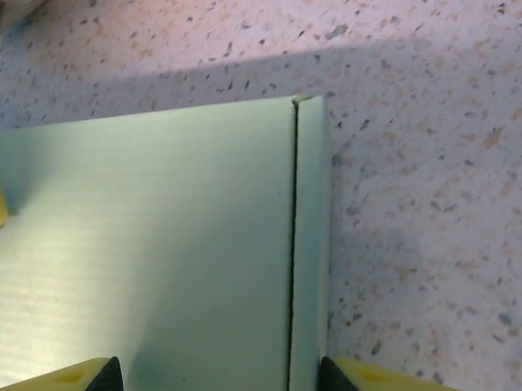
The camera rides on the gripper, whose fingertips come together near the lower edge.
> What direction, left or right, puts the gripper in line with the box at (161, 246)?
Easy: left.
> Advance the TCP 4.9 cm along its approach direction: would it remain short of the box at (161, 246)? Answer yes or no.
no
